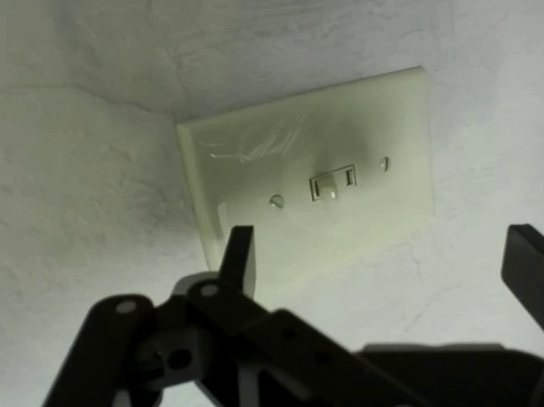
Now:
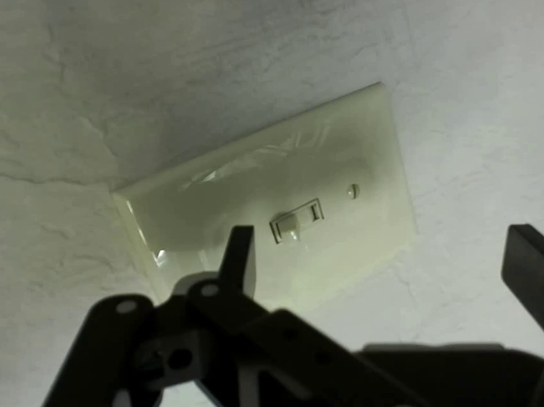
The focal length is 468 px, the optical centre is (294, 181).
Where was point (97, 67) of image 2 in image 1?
[181, 4]
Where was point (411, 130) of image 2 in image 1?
[441, 117]
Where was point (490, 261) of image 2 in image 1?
[493, 254]
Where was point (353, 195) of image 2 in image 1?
[385, 168]
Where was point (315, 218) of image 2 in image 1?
[349, 183]
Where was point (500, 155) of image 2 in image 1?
[514, 155]
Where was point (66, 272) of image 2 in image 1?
[124, 193]
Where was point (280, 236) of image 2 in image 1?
[318, 194]
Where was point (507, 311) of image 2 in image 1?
[501, 306]
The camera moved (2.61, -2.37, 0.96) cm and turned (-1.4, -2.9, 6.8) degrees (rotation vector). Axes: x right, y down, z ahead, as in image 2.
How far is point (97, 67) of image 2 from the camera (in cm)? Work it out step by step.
In image 1: (181, 4)
Lens distortion: small
Without the rotation = (181, 4) rotated by (1.4, 2.9, -6.8) degrees = (184, 6)
Parallax in x = 184 − 97 = 87 px
Pixels from centre = 184 − 294 = -110 px
Depth = (focal length × move right − pixels from centre × move ahead) ÷ parallax = (468 × 2.61 − (-110) × 0.96) ÷ 87 = (1221.48 − (-105.6)) ÷ 87 = 1327.08 ÷ 87 = 15.3 cm
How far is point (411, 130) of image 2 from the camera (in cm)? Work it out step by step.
In image 1: (441, 117)
Lens distortion: small
Without the rotation = (441, 117) rotated by (1.4, 2.9, -6.8) degrees = (459, 85)
Parallax in x = 459 − 411 = 48 px
Pixels from centre = 459 − 294 = 165 px
Depth = (focal length × move right − pixels from centre × move ahead) ÷ parallax = (468 × 2.61 − 165 × 0.96) ÷ 48 = (1221.48 − 158.4) ÷ 48 = 1063.08 ÷ 48 = 22.1 cm
